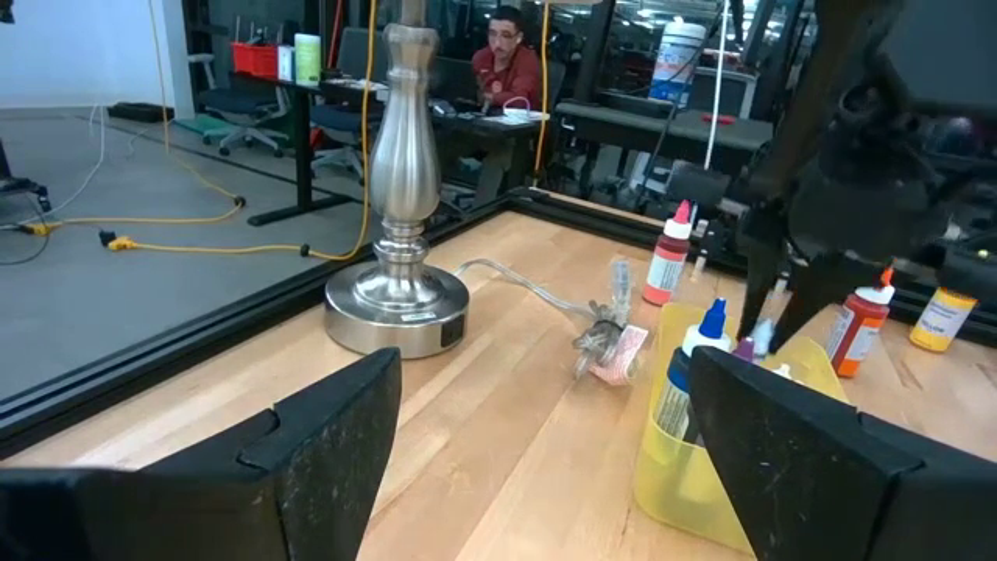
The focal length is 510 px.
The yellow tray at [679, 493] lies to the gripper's right.
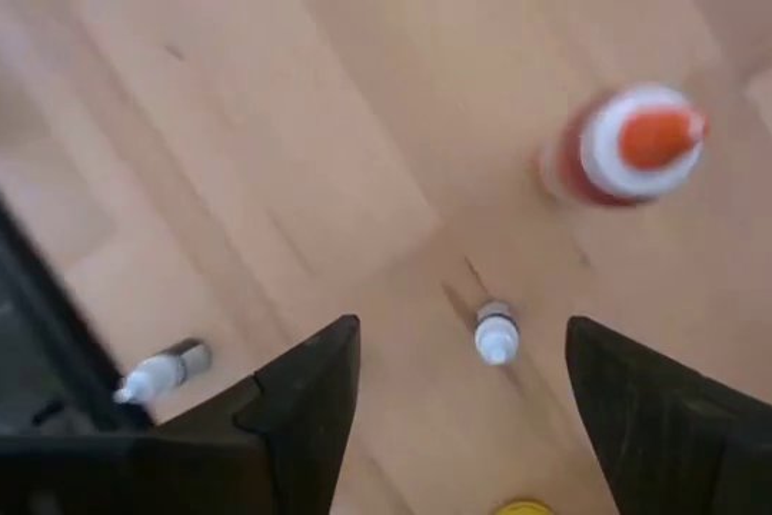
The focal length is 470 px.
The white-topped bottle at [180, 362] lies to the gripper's left.
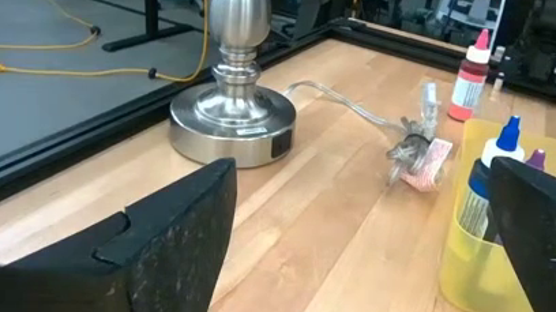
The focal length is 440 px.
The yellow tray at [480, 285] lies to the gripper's right.
